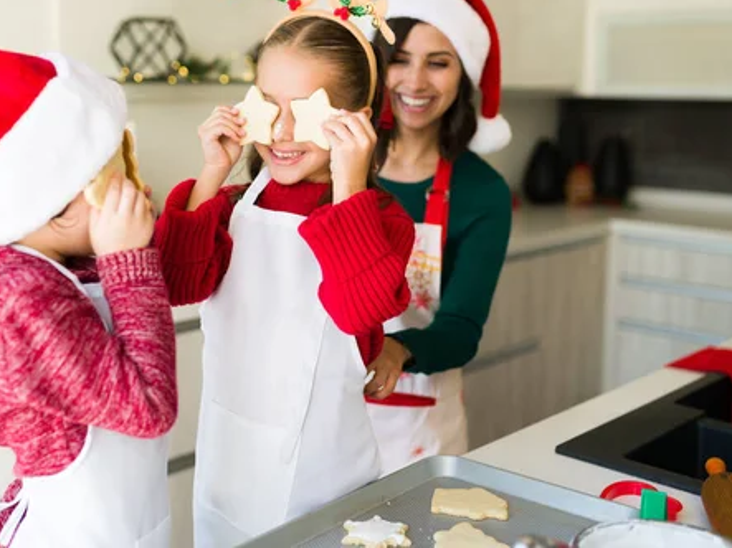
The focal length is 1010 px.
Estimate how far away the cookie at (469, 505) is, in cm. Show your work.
Opposite edges: (430, 504), (508, 504)
Actual size ≈ 7.8 cm
Apparent size = 508 - 430 = 78 px
Distance from the camera = focal length × actual size / apparent size = 1010 × 7.8 / 78 = 101.0 cm
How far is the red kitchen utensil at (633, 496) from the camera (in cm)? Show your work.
Opposite edges: (607, 485), (682, 510)
Actual size ≈ 8.6 cm
Apparent size = √((682 - 607)² + (510 - 485)²) = 79 px
Distance from the camera = focal length × actual size / apparent size = 1010 × 8.6 / 79 = 109.9 cm
